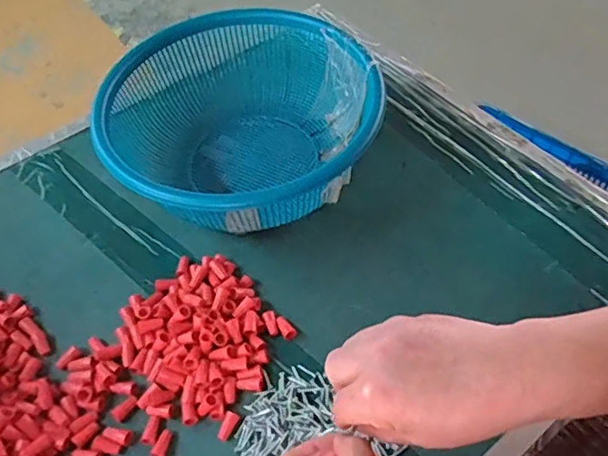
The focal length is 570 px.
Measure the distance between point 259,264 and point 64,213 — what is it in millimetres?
231

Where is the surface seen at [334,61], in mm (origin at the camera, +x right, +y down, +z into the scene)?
(35, -190, 641)

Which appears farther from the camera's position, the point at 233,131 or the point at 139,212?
the point at 233,131

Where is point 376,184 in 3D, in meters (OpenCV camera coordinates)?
(0.081, -0.048, 0.628)

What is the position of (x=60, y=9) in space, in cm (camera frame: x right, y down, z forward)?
(-96.0, -86.4, 227.1)

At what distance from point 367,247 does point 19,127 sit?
1706 millimetres

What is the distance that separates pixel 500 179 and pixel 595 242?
118mm

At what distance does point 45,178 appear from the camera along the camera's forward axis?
66.2 centimetres

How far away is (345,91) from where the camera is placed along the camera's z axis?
2.116 ft

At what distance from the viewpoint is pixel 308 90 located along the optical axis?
686mm

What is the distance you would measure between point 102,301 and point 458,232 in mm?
363

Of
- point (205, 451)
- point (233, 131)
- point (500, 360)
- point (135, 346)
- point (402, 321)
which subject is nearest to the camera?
point (500, 360)

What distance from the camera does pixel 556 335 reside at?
1.034ft

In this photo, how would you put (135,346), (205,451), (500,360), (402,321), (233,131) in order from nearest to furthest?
(500,360), (402,321), (205,451), (135,346), (233,131)

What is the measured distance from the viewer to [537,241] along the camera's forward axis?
0.564m

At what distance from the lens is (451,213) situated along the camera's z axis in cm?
59.4

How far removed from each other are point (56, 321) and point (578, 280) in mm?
507

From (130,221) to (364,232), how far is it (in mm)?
252

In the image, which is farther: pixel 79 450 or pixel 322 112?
pixel 322 112

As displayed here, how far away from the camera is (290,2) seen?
2309mm

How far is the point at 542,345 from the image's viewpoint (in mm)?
312

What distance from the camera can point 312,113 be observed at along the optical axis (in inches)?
26.88

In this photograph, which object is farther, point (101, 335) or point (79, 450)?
point (101, 335)
